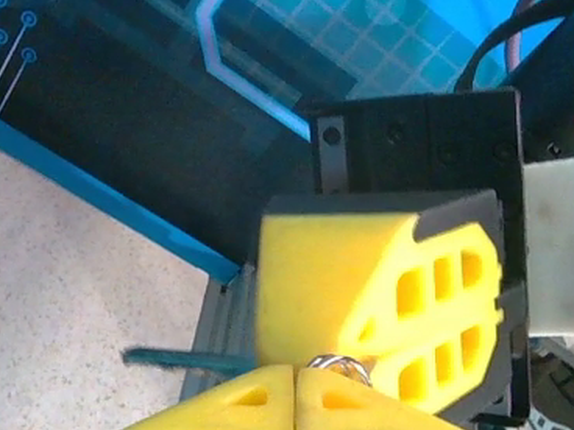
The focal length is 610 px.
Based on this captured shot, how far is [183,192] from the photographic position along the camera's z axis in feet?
2.549

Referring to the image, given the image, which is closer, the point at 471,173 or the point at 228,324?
the point at 471,173

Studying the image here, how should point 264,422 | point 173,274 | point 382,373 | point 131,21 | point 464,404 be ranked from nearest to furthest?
point 264,422 → point 382,373 → point 464,404 → point 131,21 → point 173,274

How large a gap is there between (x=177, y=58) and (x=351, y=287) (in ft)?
2.016

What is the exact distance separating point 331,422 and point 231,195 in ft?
2.320

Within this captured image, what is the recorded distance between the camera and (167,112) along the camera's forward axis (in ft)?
2.356

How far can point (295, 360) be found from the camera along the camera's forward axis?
0.356 ft

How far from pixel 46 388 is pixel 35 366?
0.072ft

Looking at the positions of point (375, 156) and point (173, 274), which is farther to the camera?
point (173, 274)

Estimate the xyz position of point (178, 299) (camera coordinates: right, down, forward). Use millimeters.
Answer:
(-124, 96, 699)

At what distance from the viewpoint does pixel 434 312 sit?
0.417 ft

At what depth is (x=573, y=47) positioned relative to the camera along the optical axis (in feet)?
0.704

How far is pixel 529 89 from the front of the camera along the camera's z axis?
222 millimetres

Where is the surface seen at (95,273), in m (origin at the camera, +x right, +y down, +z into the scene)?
(-0.202, 0.061, 0.646)

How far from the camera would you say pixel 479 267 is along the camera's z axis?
0.140m

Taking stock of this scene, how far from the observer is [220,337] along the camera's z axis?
2.326 ft

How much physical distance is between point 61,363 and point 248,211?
12.47 inches

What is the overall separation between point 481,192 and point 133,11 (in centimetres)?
60.0

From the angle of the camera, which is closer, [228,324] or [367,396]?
[367,396]

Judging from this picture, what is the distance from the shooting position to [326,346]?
0.355 feet

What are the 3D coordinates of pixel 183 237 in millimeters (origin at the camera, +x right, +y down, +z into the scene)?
(-136, 29, 803)

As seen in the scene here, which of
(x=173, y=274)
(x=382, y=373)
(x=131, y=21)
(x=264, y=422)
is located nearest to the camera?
(x=264, y=422)

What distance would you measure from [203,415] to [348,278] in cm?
4.7
